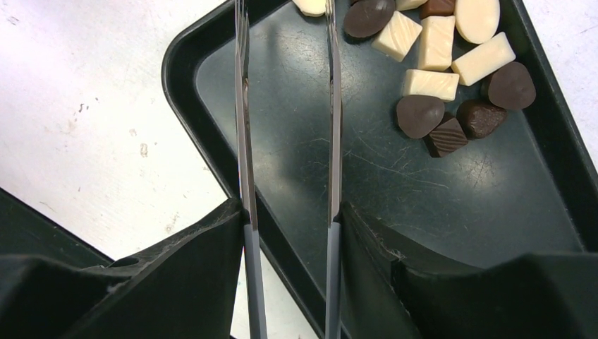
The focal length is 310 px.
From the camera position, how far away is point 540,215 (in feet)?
0.80

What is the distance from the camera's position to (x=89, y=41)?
0.796ft

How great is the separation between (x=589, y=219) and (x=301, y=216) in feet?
0.73

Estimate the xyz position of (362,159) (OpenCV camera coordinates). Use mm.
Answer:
(52, -8, 246)

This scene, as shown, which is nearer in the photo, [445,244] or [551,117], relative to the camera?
[551,117]

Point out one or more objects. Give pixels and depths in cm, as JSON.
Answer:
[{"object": "black tray", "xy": [423, 191], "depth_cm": 24.7}]

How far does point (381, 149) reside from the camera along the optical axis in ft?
0.80

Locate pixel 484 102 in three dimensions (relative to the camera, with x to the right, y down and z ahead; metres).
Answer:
(0.136, -0.048, 0.221)

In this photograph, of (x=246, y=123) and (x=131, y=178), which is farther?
(x=131, y=178)

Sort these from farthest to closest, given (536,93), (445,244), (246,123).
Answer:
(445,244), (536,93), (246,123)

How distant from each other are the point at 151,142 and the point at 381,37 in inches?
7.85

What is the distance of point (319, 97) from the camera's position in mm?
239

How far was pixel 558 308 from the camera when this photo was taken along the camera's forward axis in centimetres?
3.0

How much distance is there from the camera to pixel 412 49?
0.741 feet

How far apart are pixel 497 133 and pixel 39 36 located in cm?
37.2

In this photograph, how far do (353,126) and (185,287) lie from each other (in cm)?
19.5

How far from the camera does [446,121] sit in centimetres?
22.2

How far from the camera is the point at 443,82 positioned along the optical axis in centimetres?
21.7
